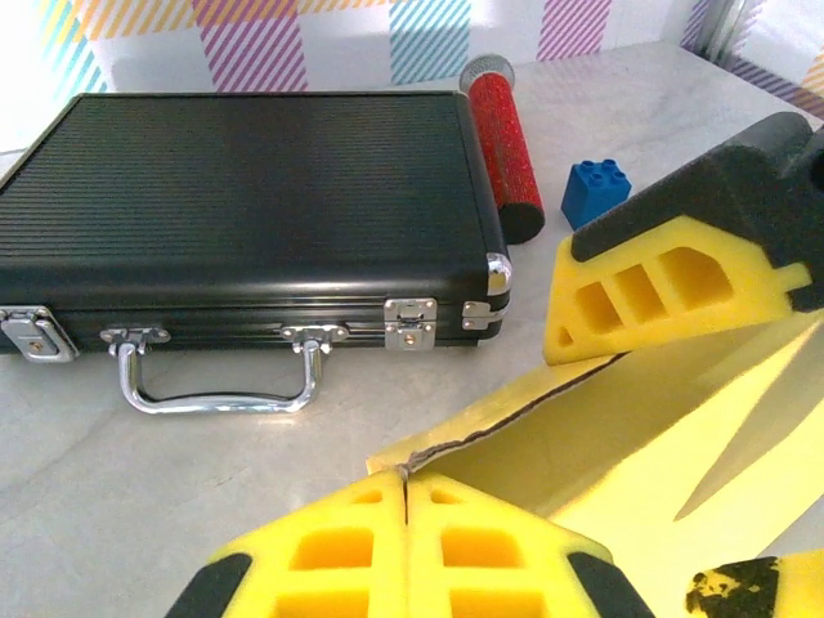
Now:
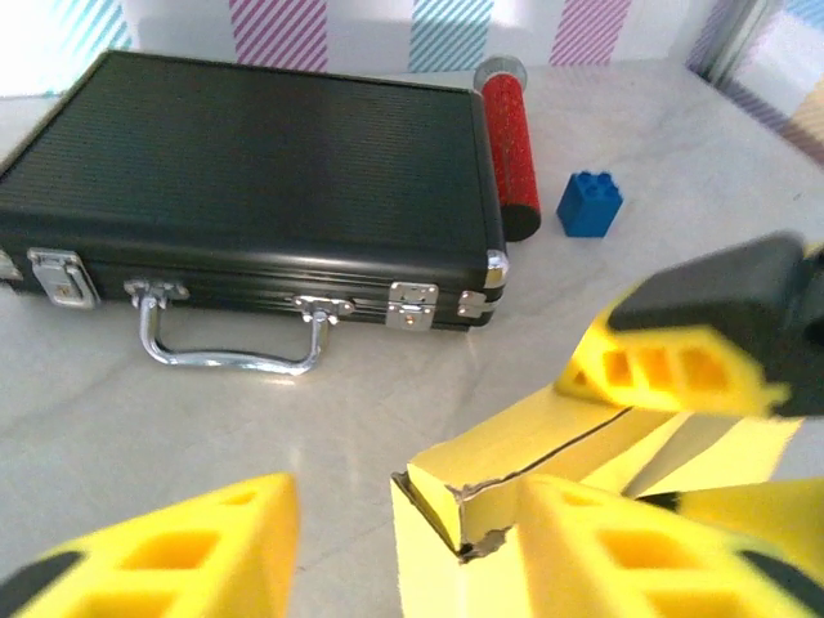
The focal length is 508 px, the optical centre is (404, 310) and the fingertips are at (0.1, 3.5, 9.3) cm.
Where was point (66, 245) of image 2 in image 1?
[34, 296]
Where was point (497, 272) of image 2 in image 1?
[500, 276]
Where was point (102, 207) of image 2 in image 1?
[72, 253]
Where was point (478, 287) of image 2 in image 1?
[480, 296]
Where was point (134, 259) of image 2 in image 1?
[109, 304]
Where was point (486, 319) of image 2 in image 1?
[494, 330]
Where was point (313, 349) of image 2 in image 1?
[307, 382]
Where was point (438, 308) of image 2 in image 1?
[439, 323]
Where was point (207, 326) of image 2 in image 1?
[194, 369]
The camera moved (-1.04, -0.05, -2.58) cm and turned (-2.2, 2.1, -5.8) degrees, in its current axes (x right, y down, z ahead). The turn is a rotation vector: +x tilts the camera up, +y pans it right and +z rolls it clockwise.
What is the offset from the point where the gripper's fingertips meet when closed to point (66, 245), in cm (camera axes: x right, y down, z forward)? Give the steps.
Match in image 1: (34, 296)
Lens distortion: small
With the camera's turn undone = (34, 296) rotated by (2.2, -2.1, 5.8) degrees = (8, 236)
Parallax in x = 8 - 66 = -58 px
Pixels from centre = 8 - 404 = -396 px
Depth = (focal length * move right - pixels from centre * move ahead) / parallax = (508 * (-1.04) - (-396) * (-2.58)) / (-58) = (-528.32 - 1021.68) / (-58) = -1550 / (-58) = 26.7 cm
Right of the camera ~ -18.1 cm
Down from the camera ~ -3.5 cm
Offset = (right, down, depth) - fingertips = (-18.1, -3.5, 26.7) - (0.1, 3.5, 9.3) = (-18.2, -7.0, 17.4) cm
Between the fingers? no
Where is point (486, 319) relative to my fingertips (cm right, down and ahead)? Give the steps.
Match in image 1: (494, 330)
Lens distortion: small, but the shift is too small to rely on once the turn is undone
Depth ~ 30.4 cm
Right of the camera = (x - centre x) * depth / focal length = (486 - 404) * 30.4 / 508 = 4.9 cm
Down from the camera = (y - centre y) * depth / focal length = (319 - 310) * 30.4 / 508 = 0.5 cm
Offset = (right, down, depth) - fingertips = (4.9, 0.5, 30.4) - (0.1, 3.5, 9.3) = (4.8, -3.0, 21.1) cm
Between the fingers? no
